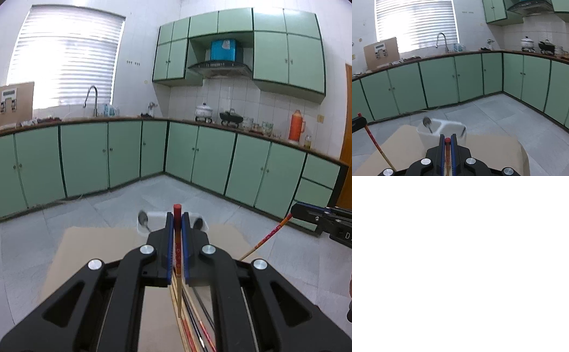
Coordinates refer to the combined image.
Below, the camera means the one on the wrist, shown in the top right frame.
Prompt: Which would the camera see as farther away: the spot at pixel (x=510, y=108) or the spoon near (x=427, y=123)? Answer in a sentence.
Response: The spot at pixel (x=510, y=108) is the farther one.

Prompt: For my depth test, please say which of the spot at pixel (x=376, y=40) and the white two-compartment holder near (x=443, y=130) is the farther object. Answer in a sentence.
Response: The spot at pixel (x=376, y=40) is deeper.

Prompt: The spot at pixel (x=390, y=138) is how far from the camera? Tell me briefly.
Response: 48 cm.

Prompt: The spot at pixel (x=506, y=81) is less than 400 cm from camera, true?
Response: yes

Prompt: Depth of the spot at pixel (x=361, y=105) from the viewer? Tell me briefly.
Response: Somewhere near 134 cm.

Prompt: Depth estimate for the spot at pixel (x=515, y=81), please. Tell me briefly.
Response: 185 cm.

